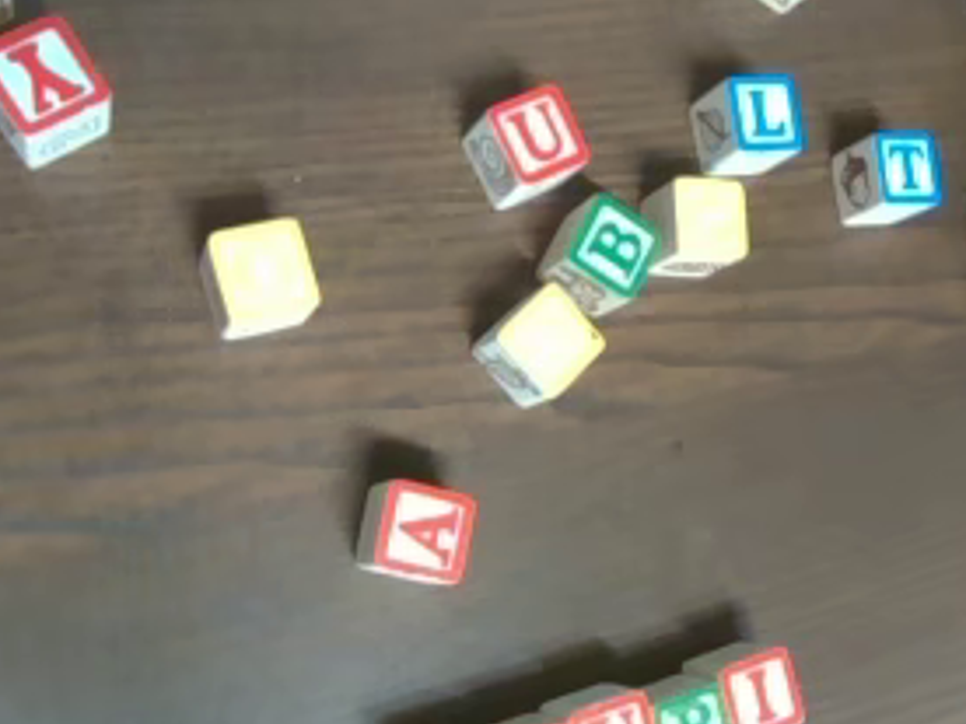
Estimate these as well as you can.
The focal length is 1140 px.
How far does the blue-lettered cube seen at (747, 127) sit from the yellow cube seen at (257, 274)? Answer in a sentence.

I'd say 19.6 cm.

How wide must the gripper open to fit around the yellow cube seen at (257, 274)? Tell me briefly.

Just about 3.2 cm.

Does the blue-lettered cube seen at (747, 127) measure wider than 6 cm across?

nope

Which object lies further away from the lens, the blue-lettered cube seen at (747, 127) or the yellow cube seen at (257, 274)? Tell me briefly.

The blue-lettered cube, I'd say.

